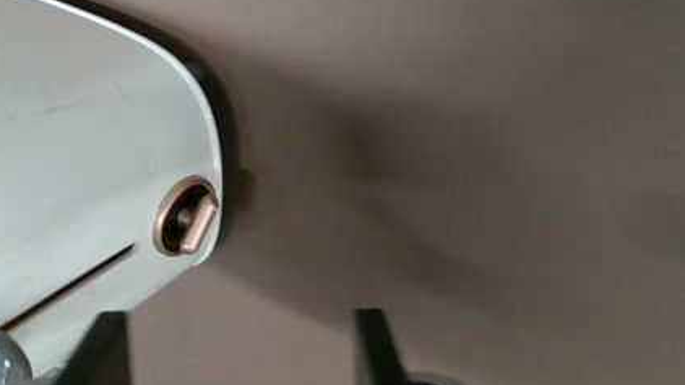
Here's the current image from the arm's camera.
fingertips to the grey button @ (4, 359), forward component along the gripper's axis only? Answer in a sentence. Moving straight along its axis, the tool tip reaches the level of the grey button @ (4, 359) after 4.8 centimetres.
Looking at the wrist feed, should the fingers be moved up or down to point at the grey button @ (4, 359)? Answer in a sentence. In my own camera frame, to point at the grey button @ (4, 359) I have to go down.
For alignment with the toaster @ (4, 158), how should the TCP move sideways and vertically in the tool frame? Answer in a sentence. The lateral and vertical move bringing the gripper in line with the toaster @ (4, 158) is 9.4 centimetres left and 2.5 centimetres up.
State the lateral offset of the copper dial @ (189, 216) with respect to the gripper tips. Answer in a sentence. The lateral move that lines the hand up with the copper dial @ (189, 216) is 3.5 centimetres left.
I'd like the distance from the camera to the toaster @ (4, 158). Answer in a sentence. Measured from the camera, the toaster @ (4, 158) is 22.9 centimetres away.
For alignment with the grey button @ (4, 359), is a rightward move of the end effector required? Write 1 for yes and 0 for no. 0
